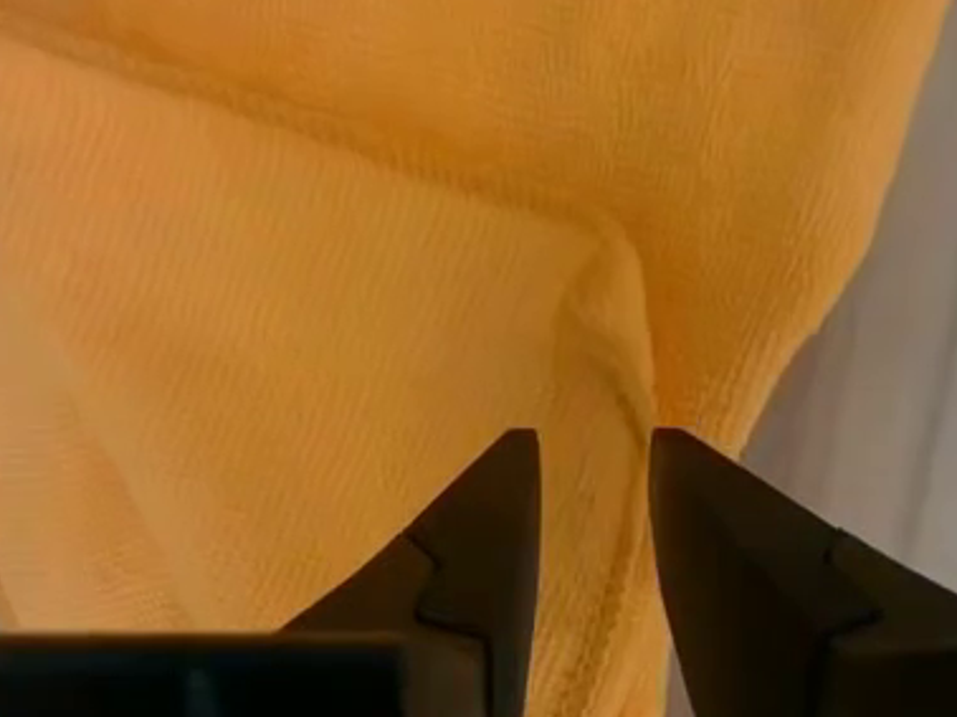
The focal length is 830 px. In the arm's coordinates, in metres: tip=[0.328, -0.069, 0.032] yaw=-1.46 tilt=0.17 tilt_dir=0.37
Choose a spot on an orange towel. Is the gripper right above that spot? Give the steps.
Orange towel: at (606, 340)
Spot straight below the gripper: (601, 398)
Error right in the picture ≈ 0.000 m
Error up in the picture ≈ 0.009 m
Picture right, in the arm's axes = (cos(yaw), sin(yaw)) = (cos(-1.46), sin(-1.46)) = (0.111, -0.994)
Picture up, in the arm's axes = (-sin(yaw), cos(yaw)) = (0.994, 0.111)
Move = error right × picture right + error up × picture up = 0.000 × (0.111, -0.994) + 0.009 × (0.994, 0.111) = (0.009, 0.001) m
Goal = tip + move = (0.328, -0.069) + (0.009, 0.001) = (0.337, -0.068) m
Length of the move = √(0.009² + 0.001²) = 0.009 m
Lined up (within 0.02 m)? 0.009 < 0.02, so yes
